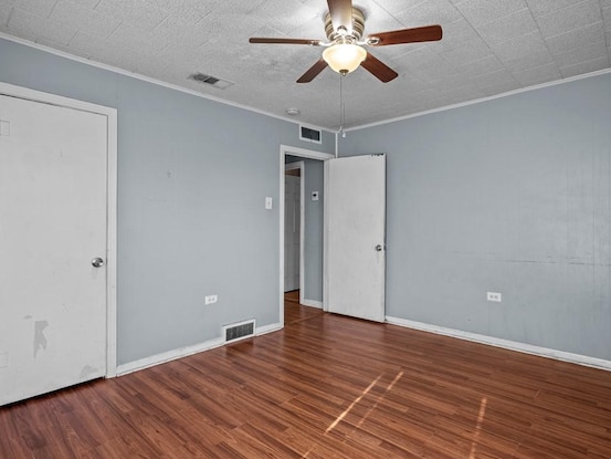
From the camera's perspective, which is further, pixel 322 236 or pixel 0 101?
pixel 322 236

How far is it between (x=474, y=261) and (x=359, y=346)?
5.20 ft

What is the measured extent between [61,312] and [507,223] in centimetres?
416

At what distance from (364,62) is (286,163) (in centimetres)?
393

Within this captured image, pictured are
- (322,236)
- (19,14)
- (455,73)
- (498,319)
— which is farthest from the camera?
(322,236)

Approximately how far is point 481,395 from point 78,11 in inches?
151

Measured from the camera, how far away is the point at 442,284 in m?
4.19

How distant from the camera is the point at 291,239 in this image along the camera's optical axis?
700cm

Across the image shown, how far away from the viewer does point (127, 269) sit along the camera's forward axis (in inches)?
127

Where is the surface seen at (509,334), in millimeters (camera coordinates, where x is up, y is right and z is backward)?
(-1093, 2131, -3677)

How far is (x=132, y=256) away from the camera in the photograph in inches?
128

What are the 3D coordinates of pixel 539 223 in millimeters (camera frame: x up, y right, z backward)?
(55, 2332, -3502)

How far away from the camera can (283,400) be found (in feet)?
8.78

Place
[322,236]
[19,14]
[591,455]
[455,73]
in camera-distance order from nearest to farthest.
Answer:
[591,455] → [19,14] → [455,73] → [322,236]

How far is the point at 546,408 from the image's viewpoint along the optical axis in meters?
2.50

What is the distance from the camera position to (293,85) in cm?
350

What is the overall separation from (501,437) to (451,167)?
2837 mm

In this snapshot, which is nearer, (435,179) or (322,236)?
(435,179)

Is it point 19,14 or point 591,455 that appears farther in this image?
point 19,14

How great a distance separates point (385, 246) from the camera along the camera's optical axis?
4661 millimetres

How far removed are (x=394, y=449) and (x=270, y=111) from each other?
3.60m

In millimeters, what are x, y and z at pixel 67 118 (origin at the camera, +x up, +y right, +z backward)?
(860, -1845, -2874)

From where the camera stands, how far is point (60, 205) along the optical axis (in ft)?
9.30
